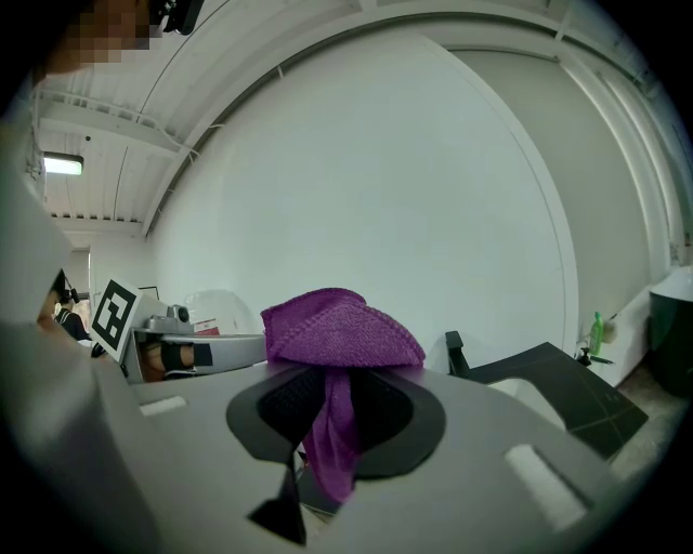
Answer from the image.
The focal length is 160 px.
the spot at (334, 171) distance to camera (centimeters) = 62
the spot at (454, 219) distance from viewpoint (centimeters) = 50
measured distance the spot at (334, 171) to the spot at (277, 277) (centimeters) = 53
